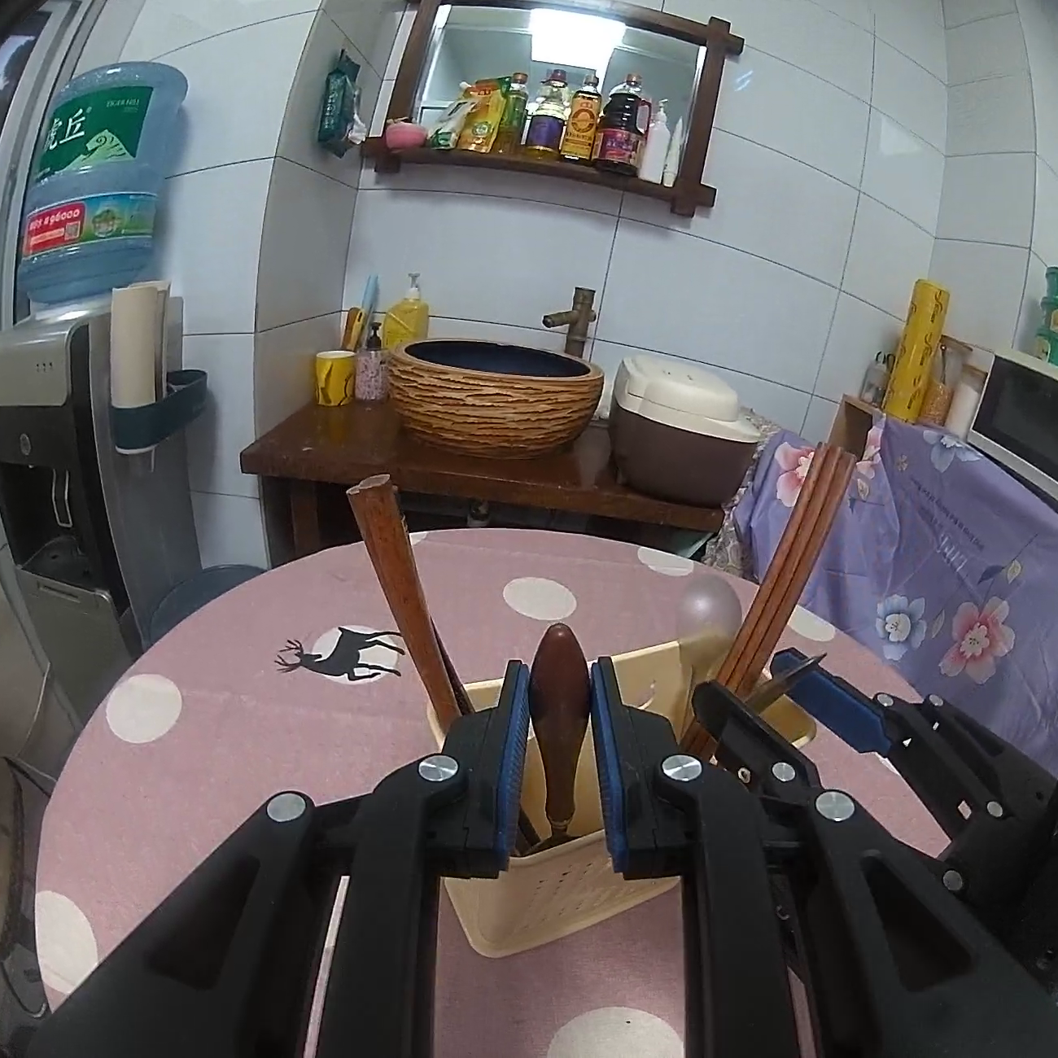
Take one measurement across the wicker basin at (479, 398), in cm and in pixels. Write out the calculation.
True size ≈ 33.4 cm
Edges: (390, 387), (593, 412)
Size in the image = √((593 − 390)² + (412 − 387)²) = 205 px
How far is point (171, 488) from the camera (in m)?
0.690
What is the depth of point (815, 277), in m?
0.997
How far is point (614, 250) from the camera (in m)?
0.969
